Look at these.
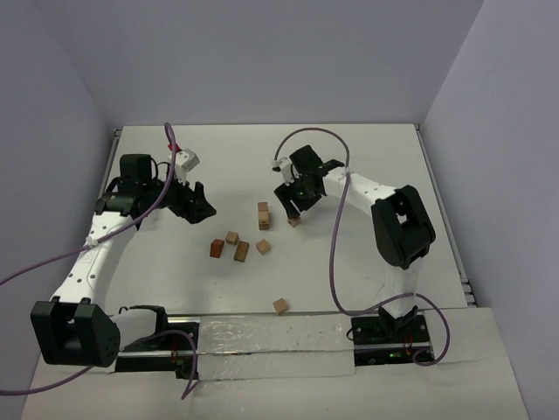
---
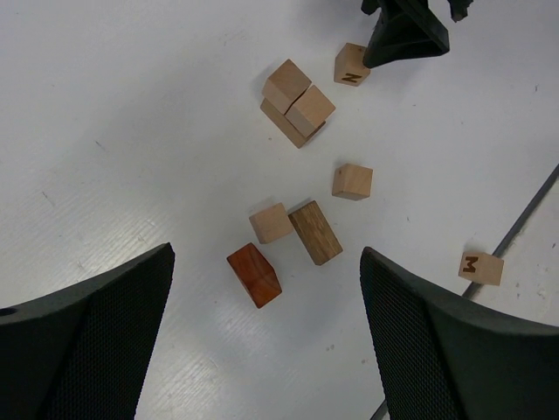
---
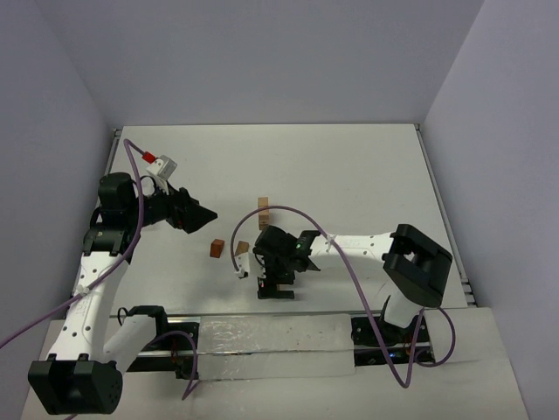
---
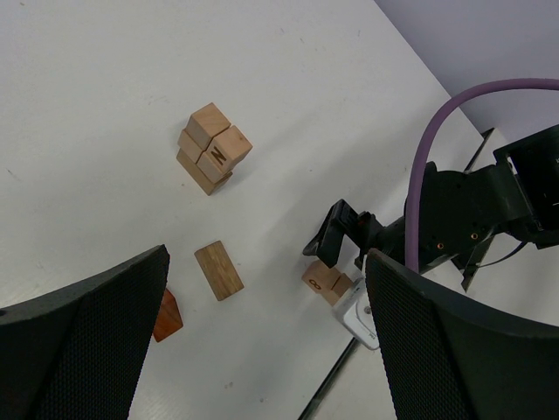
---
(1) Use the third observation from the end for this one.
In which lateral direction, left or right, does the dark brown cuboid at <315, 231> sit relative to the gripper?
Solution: Right.
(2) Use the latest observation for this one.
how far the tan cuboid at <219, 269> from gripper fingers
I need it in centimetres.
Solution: 23.3 centimeters.
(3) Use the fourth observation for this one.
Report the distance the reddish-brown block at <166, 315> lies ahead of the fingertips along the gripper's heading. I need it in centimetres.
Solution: 4.9 centimeters.
